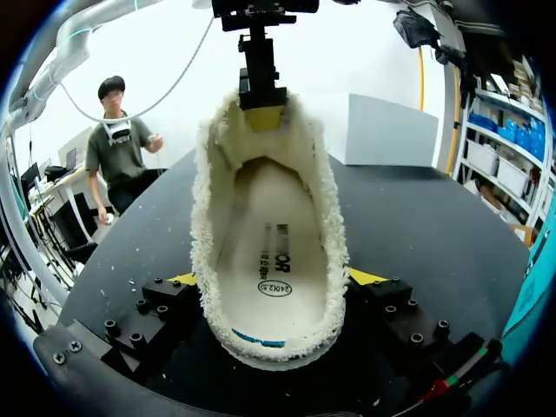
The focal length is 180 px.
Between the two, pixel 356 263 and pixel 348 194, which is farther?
pixel 348 194

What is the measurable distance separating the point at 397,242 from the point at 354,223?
5.0 centimetres

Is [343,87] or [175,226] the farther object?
[343,87]

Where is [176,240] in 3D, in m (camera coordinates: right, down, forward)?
(-0.101, 0.034, 0.159)

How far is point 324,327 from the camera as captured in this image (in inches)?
2.51

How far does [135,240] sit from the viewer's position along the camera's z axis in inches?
6.10

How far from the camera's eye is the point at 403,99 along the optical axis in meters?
1.215

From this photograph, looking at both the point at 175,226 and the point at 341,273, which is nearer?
the point at 341,273

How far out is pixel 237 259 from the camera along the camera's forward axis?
10.5 centimetres

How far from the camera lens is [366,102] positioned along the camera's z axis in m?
0.271

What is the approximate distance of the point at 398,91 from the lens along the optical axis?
1.177 meters

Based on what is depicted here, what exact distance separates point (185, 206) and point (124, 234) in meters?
0.092

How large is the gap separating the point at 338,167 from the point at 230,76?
4.245ft

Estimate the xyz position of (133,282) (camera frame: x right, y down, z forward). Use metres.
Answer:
(-0.123, 0.065, 0.108)

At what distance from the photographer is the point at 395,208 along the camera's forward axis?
197mm

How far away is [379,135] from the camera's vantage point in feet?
1.009

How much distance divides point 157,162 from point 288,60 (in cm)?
142.1

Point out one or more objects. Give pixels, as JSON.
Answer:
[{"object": "tongue", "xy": [233, 142]}]
